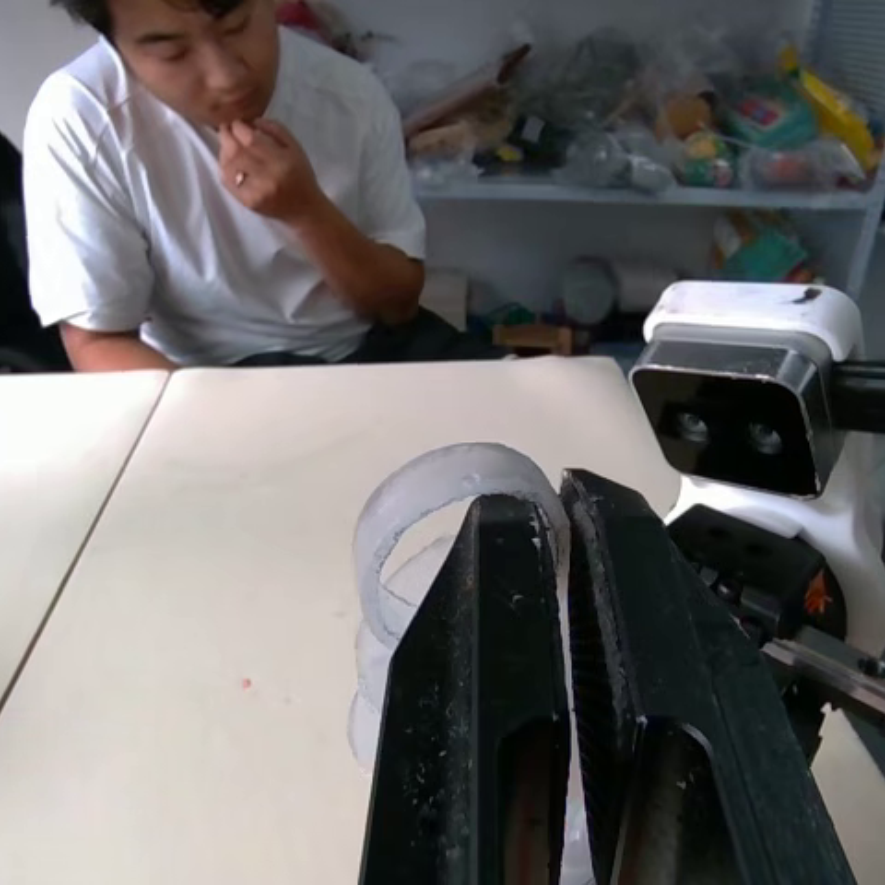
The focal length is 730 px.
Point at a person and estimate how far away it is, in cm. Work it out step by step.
Pixel: (220, 185)
Edge pixels: (24, 188), (410, 173)
Size in the image = √((410 − 24)² + (188 − 173)²) = 386 px
True size ≈ 42.5 cm
Distance from the camera = focal length × true size ÷ size in the image = 730 × 42.5 ÷ 386 = 80.4 cm
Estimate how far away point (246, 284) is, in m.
0.85
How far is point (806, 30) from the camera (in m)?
1.49
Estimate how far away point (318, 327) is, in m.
0.89
